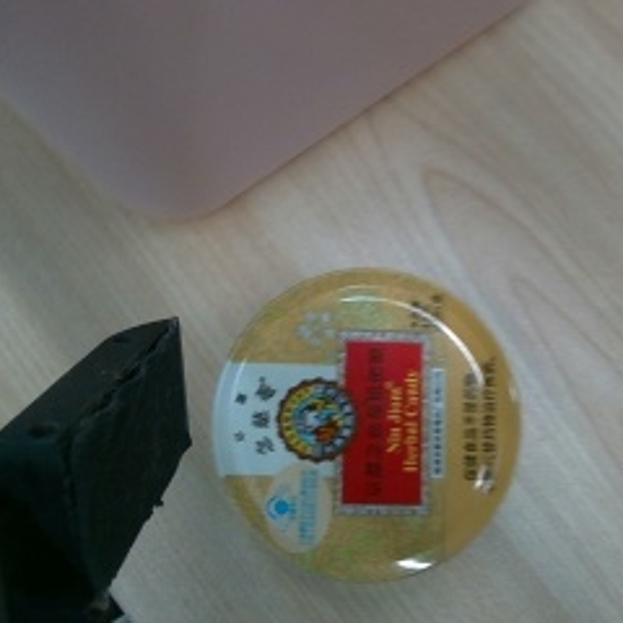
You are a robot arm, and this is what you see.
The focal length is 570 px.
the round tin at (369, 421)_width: 6.8 centimeters
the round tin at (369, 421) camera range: 12.6 centimeters
